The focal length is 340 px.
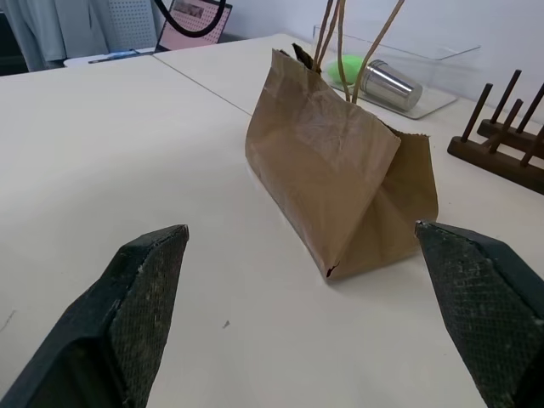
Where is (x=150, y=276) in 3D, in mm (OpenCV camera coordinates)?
(-26, 16, 73)

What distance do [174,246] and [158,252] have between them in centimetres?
1.2

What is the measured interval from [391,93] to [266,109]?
28.7cm

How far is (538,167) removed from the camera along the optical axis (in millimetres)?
394

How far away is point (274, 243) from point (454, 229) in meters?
0.22

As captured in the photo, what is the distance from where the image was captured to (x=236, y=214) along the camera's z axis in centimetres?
32.4

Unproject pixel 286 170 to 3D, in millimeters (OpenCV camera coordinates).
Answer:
(18, -31, 312)

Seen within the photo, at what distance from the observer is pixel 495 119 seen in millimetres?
491

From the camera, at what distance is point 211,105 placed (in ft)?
1.68

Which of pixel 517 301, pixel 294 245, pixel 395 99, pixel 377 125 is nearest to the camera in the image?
pixel 517 301

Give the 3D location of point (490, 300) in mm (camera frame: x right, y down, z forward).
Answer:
(46, 20, 69)

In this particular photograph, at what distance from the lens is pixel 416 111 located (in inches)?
21.21

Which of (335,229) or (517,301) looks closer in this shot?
(517,301)

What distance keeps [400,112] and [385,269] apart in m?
0.34

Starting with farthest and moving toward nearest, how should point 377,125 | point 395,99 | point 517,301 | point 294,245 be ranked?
point 395,99, point 294,245, point 377,125, point 517,301

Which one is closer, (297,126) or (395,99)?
(297,126)

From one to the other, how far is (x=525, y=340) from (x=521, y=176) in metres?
0.42

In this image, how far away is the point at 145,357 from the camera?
70 mm

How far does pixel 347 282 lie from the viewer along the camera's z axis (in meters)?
0.27

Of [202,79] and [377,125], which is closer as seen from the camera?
[377,125]

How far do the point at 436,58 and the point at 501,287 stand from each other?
696mm

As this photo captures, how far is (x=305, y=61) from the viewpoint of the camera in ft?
1.03

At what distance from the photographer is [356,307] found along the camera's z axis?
0.25m
